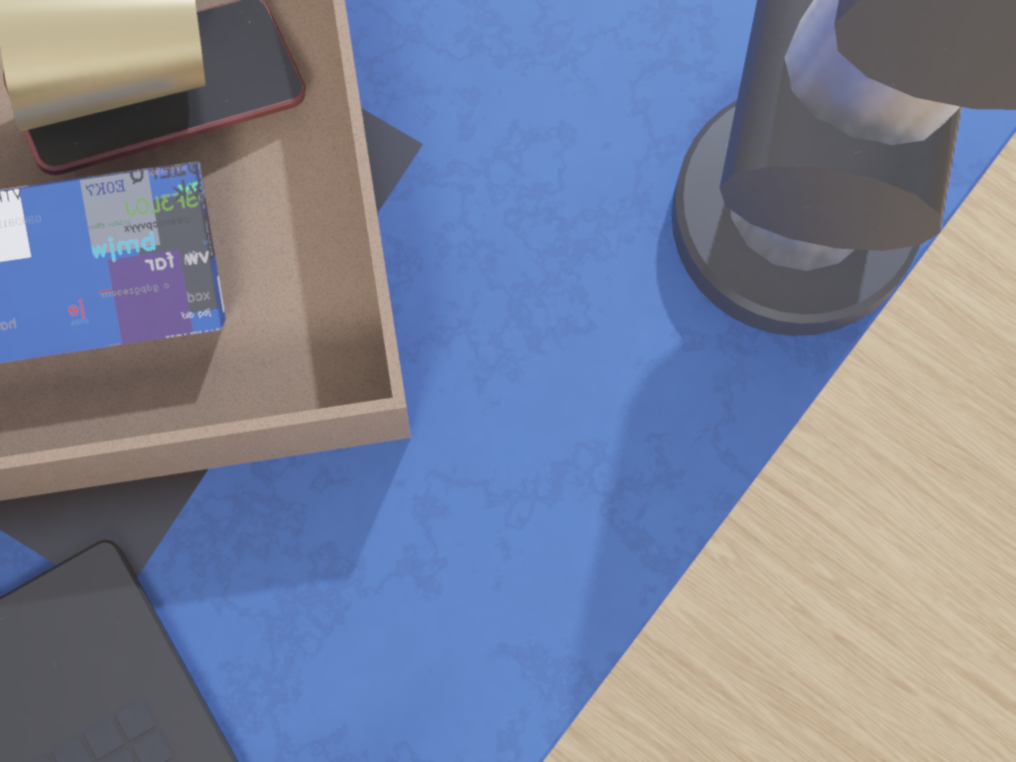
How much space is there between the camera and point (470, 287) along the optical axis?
1142 millimetres

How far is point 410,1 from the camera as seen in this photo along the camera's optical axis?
1.183m

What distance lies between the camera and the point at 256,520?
110.9 cm

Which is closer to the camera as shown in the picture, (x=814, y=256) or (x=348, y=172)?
(x=814, y=256)

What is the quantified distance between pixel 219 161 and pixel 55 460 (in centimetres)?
21.5

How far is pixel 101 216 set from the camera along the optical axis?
1.081m

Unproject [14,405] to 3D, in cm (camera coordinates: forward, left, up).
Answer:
(111.9, 27.5, -1.4)

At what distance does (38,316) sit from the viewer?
1.087 metres

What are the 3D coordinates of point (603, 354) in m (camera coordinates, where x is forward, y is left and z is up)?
(1.134, -0.054, 0.015)

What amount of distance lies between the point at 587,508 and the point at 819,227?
221mm

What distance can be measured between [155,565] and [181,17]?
0.297 metres

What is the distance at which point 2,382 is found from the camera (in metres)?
1.122

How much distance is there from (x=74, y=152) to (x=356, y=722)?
34.9 cm

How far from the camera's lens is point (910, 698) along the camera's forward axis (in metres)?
1.795

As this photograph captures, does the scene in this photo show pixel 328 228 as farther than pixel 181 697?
Yes

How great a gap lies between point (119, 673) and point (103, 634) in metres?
0.023

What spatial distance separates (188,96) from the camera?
44.65 inches

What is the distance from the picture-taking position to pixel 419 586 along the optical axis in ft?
3.612

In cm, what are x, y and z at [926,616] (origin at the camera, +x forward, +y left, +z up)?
(181.3, -37.8, -21.3)

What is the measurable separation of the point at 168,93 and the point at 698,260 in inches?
11.98
